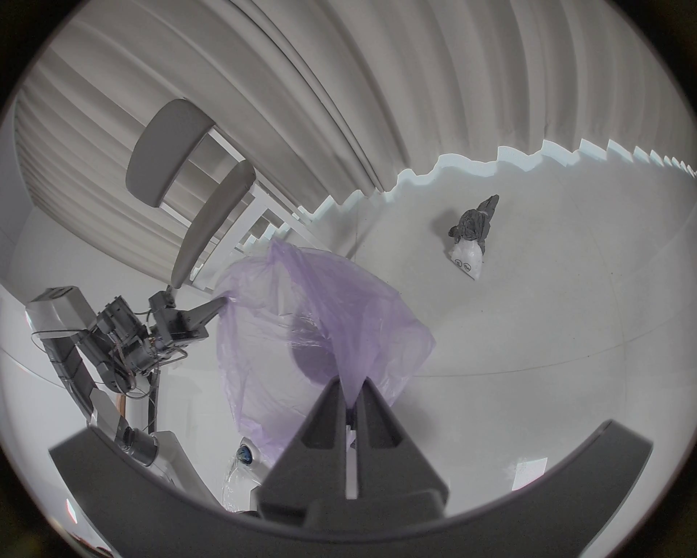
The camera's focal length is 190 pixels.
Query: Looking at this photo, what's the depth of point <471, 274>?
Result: 43.9 cm
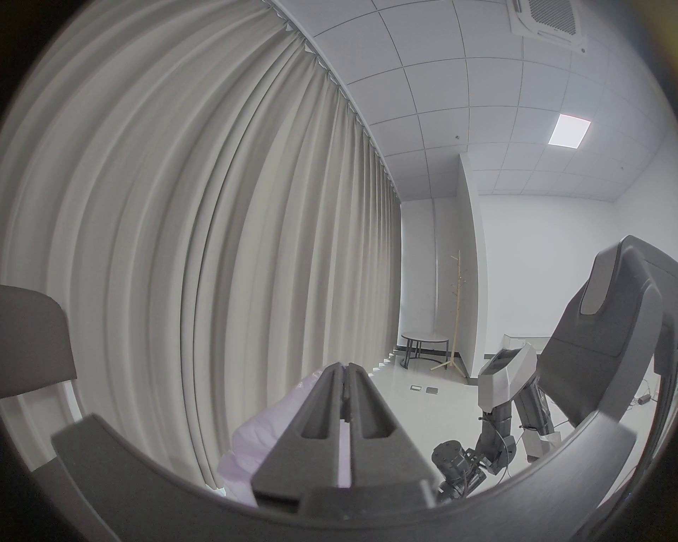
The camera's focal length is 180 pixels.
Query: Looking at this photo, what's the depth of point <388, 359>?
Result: 245.1 cm
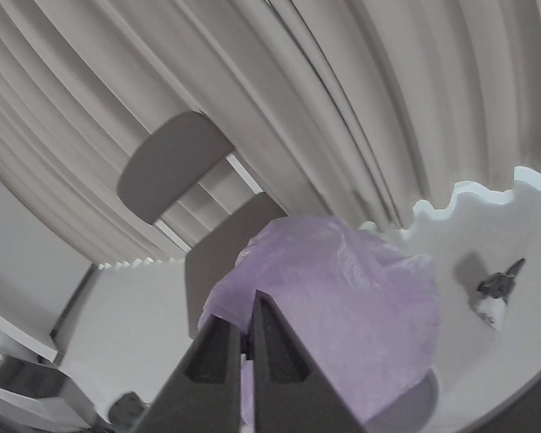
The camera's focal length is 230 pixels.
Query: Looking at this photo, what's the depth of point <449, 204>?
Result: 77.8 cm
